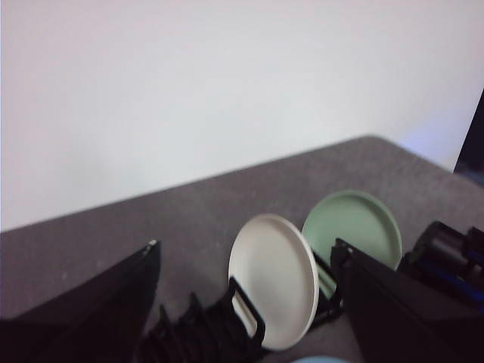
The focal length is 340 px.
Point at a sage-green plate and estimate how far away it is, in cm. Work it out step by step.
Location: (353, 231)
Edge pixels: (303, 225), (398, 231)
Apparent size = √((398 − 303)² + (231 − 225)²) = 95 px
Actual size ≈ 17.9 cm
Distance from the camera = focal length × actual size / apparent size = 340 × 17.9 / 95 = 64.1 cm
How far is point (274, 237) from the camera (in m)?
0.569
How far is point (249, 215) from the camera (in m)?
0.843
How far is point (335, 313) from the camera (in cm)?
59.6
